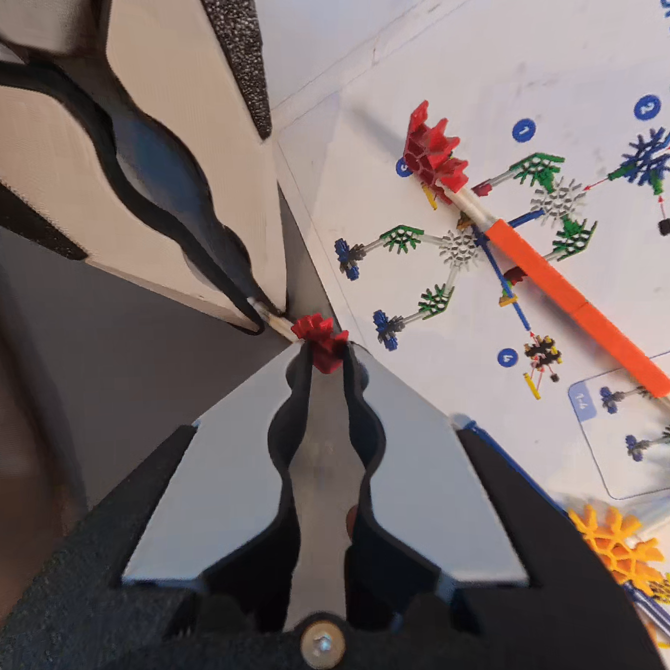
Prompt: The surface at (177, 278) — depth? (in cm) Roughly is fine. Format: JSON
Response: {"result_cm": 13}

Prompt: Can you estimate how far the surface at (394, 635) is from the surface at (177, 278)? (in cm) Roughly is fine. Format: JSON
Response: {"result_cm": 12}

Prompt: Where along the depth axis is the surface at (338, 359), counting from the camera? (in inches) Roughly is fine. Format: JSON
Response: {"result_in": 6}

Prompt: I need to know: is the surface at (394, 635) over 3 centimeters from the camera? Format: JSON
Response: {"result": true}

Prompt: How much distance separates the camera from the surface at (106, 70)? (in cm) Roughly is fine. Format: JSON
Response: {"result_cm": 10}

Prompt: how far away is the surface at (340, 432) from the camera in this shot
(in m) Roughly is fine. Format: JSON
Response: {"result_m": 0.17}

